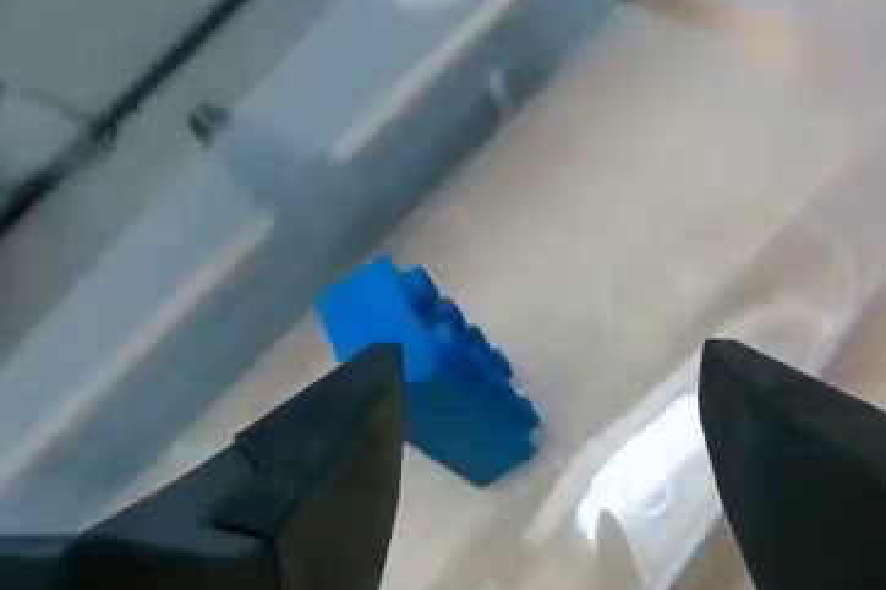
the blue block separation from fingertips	79 millimetres
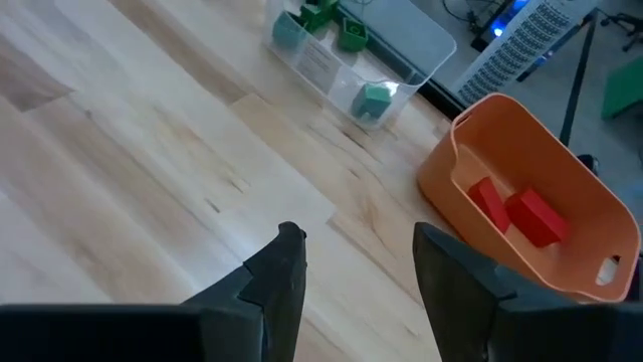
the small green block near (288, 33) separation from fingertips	303 millimetres
